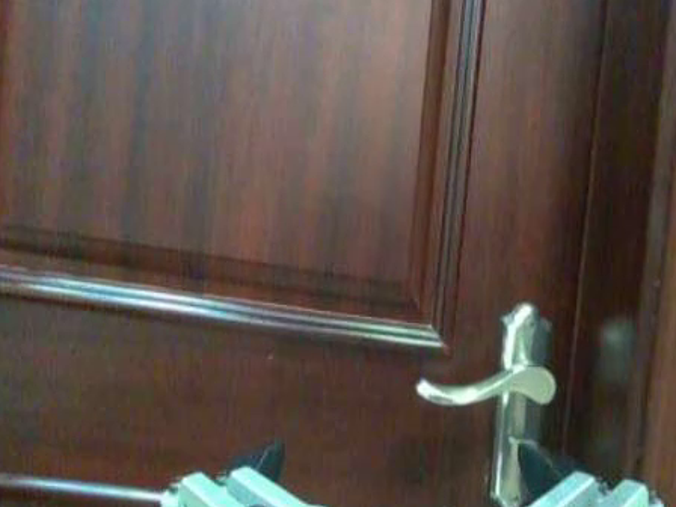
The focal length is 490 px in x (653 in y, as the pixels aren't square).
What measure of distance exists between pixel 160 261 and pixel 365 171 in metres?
0.191

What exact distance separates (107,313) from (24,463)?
125mm

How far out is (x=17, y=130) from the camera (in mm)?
452

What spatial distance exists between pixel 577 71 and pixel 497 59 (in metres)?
0.074

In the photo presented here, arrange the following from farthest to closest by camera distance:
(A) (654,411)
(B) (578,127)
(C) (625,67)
1. (B) (578,127)
2. (C) (625,67)
3. (A) (654,411)

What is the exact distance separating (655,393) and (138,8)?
47.8cm

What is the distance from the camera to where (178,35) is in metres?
0.450

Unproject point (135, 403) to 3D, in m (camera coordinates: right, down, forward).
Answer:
(-0.179, 0.100, 0.446)

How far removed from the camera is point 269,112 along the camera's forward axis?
447mm

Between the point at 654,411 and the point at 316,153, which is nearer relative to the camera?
the point at 654,411

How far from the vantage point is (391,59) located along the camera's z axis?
445 millimetres

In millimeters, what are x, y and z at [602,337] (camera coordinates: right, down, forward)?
(219, 52, 389)

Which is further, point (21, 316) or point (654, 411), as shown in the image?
point (21, 316)

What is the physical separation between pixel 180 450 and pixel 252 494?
1.074ft

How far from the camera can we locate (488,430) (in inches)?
17.23

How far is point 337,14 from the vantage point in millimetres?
446

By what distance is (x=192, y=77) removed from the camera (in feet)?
1.475

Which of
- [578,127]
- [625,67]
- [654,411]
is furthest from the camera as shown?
[578,127]

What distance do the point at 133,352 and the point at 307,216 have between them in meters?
0.177

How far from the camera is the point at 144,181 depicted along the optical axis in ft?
1.475

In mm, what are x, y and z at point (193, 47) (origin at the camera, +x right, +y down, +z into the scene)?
(-125, -134, 450)

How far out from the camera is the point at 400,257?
44.3 cm
